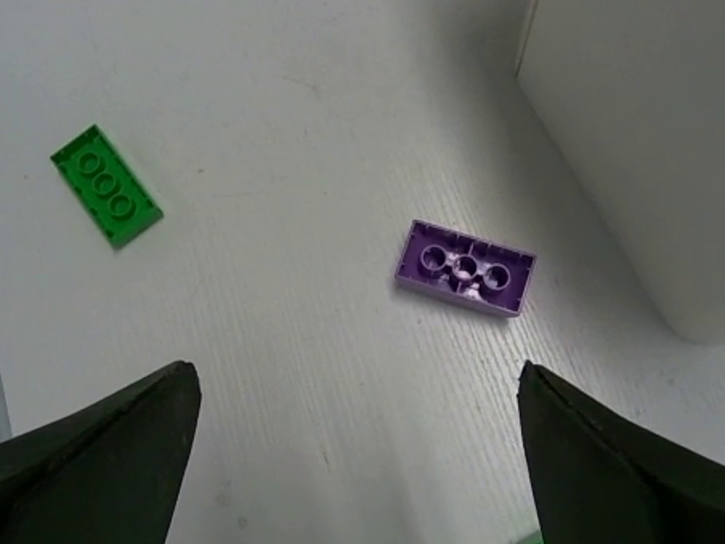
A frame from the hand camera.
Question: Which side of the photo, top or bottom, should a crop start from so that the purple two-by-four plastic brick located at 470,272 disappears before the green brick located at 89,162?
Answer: Bottom.

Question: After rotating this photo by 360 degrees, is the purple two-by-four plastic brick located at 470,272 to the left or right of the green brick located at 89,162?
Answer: Right.

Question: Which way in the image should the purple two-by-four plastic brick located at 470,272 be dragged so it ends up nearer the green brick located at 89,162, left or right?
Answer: Left.

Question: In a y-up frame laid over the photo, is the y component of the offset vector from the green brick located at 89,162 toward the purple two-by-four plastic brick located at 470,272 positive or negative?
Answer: Negative.

